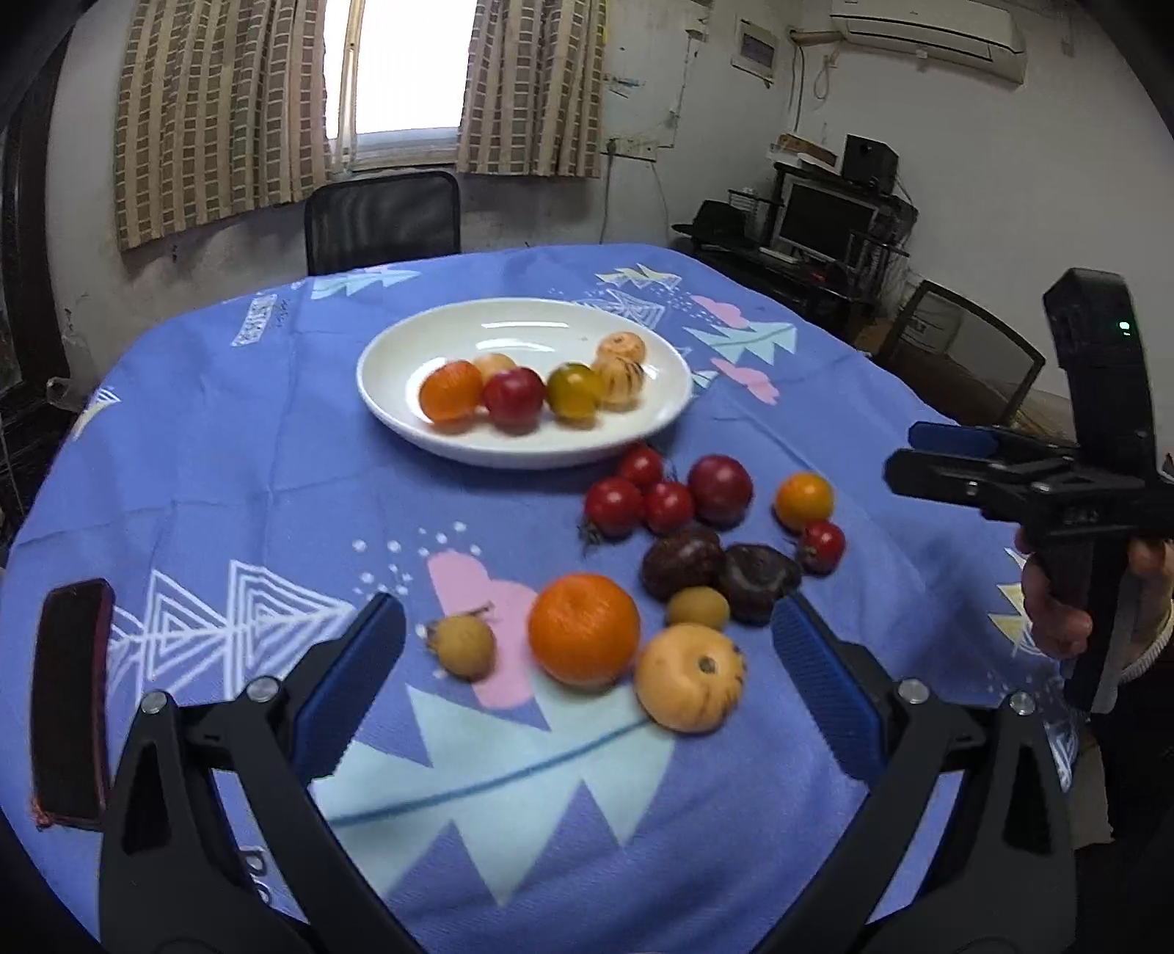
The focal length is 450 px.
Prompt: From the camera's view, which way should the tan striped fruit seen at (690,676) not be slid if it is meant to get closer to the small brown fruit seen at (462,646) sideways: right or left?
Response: Right.

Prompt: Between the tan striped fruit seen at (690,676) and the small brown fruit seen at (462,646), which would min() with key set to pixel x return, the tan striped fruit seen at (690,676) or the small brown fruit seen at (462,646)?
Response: The small brown fruit.

